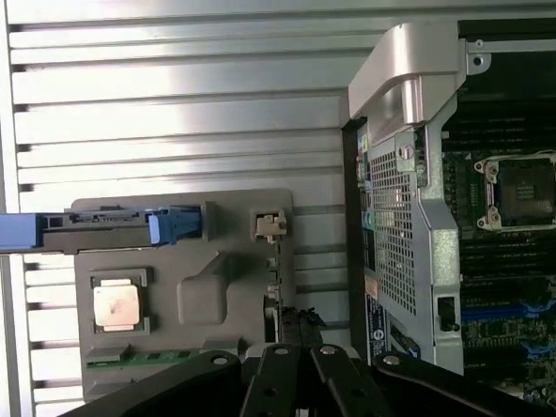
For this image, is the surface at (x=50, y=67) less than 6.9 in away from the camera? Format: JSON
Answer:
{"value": false}
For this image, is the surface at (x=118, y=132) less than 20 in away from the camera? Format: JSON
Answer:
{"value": true}
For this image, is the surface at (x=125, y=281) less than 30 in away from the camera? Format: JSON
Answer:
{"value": true}
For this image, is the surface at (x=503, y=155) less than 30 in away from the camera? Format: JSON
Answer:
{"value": true}
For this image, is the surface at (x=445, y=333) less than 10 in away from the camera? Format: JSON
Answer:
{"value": true}
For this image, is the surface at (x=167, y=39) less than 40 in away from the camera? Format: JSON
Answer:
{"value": true}
